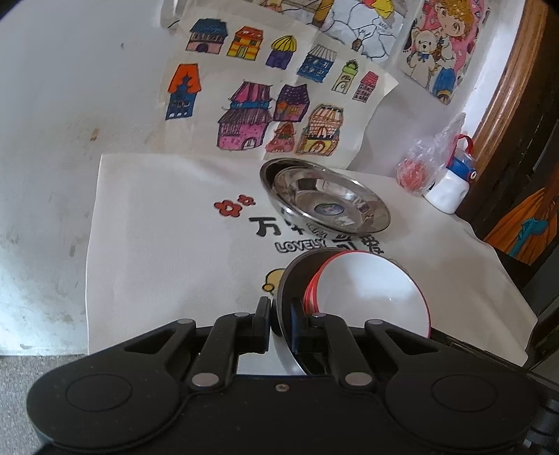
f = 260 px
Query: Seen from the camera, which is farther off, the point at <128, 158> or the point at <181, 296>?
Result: The point at <128, 158>
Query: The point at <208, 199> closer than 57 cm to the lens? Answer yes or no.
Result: Yes
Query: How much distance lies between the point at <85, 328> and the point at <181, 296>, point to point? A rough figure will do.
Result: 57 cm
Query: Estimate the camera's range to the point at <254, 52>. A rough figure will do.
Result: 28 cm
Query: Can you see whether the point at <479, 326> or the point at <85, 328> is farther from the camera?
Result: The point at <85, 328>
